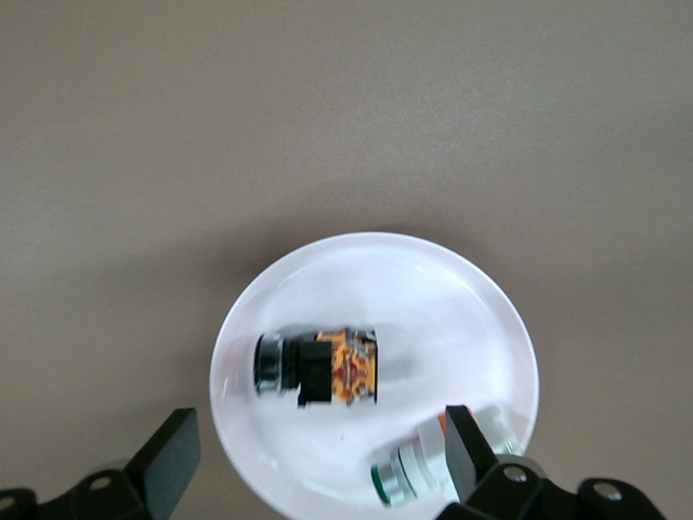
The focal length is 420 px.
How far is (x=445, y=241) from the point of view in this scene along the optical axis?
0.789 ft

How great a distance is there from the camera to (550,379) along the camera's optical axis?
251mm

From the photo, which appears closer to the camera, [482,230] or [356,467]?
[482,230]

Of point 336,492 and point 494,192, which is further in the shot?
point 336,492

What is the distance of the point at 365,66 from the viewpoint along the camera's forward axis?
22.6 cm

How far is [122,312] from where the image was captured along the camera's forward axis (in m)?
0.25

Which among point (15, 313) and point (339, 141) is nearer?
point (339, 141)

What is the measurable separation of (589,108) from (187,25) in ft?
0.73

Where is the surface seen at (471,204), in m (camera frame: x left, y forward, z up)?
(-0.069, 0.236, 0.032)

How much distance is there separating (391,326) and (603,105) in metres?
0.17

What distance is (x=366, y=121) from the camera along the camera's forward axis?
9.07 inches

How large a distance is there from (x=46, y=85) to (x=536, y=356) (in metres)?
0.32

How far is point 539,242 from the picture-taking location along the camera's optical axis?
9.37 inches

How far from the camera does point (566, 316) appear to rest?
245 mm

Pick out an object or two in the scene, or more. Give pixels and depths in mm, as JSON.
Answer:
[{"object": "orange switch", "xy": [319, 369], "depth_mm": 227}]

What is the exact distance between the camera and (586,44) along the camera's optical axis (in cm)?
22.0

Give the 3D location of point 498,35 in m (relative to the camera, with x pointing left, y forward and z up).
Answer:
(-0.080, 0.221, 0.120)

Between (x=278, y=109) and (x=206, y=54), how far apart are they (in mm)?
49
